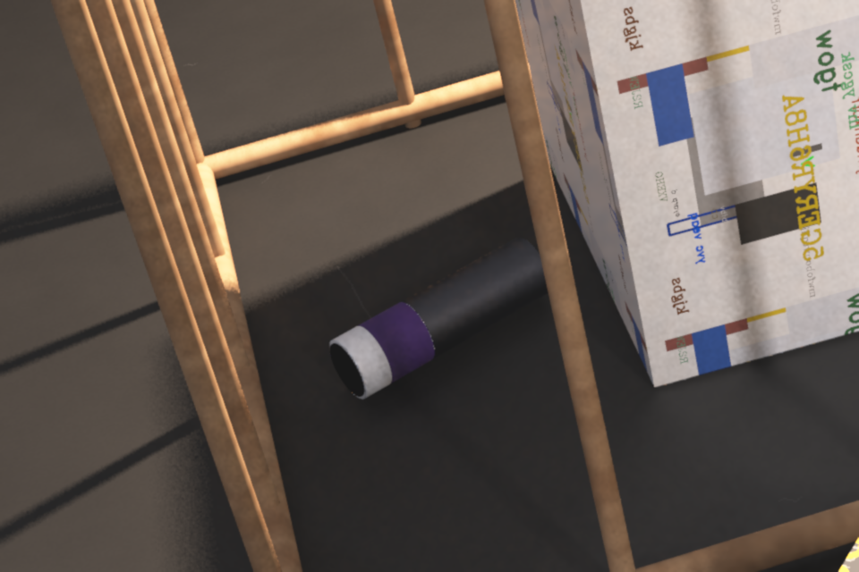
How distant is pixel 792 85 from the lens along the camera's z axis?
354mm

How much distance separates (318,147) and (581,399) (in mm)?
209

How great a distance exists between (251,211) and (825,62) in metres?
0.18

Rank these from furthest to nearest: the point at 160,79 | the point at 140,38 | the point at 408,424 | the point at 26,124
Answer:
the point at 26,124 > the point at 160,79 > the point at 408,424 > the point at 140,38

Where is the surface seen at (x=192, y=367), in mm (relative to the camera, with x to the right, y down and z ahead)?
(-36, 12, 288)

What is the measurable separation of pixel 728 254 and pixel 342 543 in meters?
0.09

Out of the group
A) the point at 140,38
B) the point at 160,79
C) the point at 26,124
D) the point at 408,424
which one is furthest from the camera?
the point at 26,124

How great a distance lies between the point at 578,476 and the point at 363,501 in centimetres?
4.3

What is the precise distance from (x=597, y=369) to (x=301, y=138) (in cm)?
13.6

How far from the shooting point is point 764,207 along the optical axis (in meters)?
0.37

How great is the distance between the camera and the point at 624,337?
40.3 centimetres

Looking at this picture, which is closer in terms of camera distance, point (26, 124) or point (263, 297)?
point (263, 297)

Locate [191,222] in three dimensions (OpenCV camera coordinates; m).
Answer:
(-0.049, -0.013, 0.390)

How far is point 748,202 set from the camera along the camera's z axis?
365 millimetres

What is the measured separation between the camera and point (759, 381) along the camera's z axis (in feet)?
1.25

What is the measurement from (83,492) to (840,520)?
0.16m

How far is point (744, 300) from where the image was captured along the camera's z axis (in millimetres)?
377

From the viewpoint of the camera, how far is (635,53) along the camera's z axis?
34.5cm

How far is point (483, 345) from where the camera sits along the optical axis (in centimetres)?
41.2

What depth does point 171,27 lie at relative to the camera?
0.60 metres

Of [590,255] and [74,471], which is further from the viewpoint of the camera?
[590,255]

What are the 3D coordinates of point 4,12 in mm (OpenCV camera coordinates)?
(-144, -93, 639)
